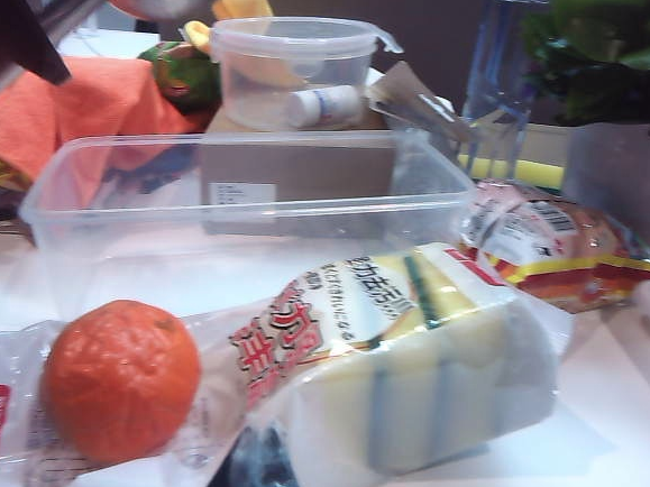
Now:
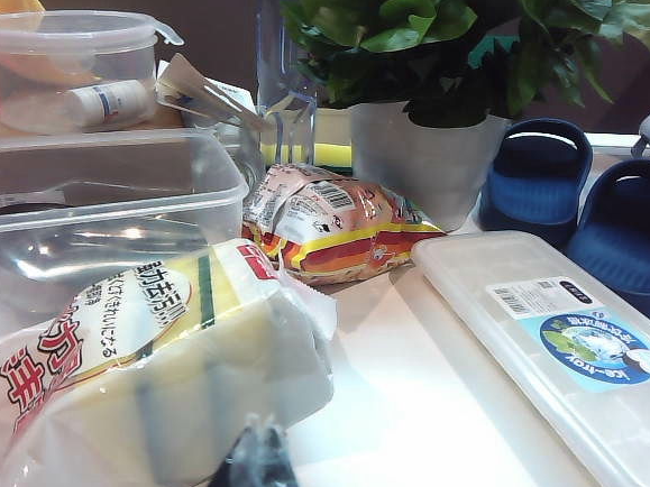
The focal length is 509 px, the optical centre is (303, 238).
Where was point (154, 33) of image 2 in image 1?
[376, 41]
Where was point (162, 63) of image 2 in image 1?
[371, 71]
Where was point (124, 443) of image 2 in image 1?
[352, 426]
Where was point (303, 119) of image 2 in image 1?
[510, 134]
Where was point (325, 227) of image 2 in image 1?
[545, 250]
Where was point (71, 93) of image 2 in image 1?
[294, 95]
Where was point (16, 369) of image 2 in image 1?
[247, 340]
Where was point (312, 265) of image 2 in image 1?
[529, 288]
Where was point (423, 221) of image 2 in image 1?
[649, 259]
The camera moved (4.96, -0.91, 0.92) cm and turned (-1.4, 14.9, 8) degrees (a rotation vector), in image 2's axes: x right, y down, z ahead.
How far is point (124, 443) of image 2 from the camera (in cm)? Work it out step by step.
Match in image 1: (352, 426)
Lens distortion: small
Without the rotation = (352, 426) rotated by (1.4, -14.9, -8) degrees = (244, 413)
Shift in x = 244 - 124 = 120 px
Pixels from centre = 244 - 303 = -59 px
Depth = (focal length · move right - pixels from centre · move ahead) / shift = (509 · 4.96 - (-59) · 0.92) / 120 = (2524.64 - (-54.28)) / 120 = 2578.92 / 120 = 21.5 cm
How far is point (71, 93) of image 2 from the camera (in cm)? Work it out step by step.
Match in image 1: (294, 95)
Lens distortion: small
Without the rotation = (294, 95) rotated by (1.4, -14.9, -8) degrees = (135, 87)
Shift in x = 135 - 71 = 64 px
Pixels from centre = 135 - 303 = -168 px
Depth = (focal length · move right - pixels from centre · move ahead) / shift = (509 · 4.96 - (-168) · 0.92) / 64 = (2524.64 - (-154.56)) / 64 = 2679.2 / 64 = 41.9 cm
